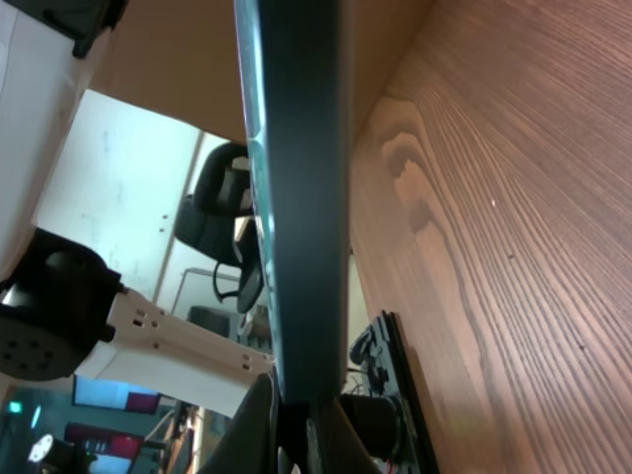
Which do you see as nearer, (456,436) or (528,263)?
(528,263)

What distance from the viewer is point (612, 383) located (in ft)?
1.00

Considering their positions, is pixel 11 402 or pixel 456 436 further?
pixel 11 402

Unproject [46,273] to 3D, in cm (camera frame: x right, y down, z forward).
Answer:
(-19.4, 2.6, 29.5)

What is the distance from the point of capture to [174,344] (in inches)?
13.55

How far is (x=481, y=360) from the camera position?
42.2 centimetres

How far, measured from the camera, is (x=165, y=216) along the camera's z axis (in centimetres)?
301.1

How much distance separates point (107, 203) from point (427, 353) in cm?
286.7

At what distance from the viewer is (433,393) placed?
0.47 meters

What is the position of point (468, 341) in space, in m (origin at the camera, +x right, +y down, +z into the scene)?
(0.155, 0.107, 0.444)

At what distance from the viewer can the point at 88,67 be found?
0.745ft

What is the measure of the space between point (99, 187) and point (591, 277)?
3.01 m

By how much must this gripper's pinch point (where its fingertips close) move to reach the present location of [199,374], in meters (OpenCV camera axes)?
(-0.092, 0.080, 0.256)

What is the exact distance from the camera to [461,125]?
53.9 centimetres

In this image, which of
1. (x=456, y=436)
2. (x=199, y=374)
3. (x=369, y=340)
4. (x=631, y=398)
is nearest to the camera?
(x=631, y=398)

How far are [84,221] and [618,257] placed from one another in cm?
316.5

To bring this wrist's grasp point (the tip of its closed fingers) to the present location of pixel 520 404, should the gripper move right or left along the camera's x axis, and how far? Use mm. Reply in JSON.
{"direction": "right", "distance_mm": 179}

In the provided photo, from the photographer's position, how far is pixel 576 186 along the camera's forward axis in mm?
370

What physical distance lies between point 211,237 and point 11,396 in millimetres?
2473

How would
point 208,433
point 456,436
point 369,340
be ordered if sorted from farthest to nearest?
point 208,433
point 369,340
point 456,436

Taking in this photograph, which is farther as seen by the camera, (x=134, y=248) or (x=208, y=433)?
(x=134, y=248)

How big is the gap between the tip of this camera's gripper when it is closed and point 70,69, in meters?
0.21

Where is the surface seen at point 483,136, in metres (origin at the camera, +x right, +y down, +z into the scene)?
(0.190, -0.115, 0.495)

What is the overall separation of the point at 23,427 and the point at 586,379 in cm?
451.9

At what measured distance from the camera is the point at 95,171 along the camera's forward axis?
274.4 centimetres

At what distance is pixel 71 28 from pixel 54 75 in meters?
0.03

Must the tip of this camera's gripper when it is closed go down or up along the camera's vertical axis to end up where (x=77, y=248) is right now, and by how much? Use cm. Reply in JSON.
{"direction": "up", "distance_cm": 2.6}
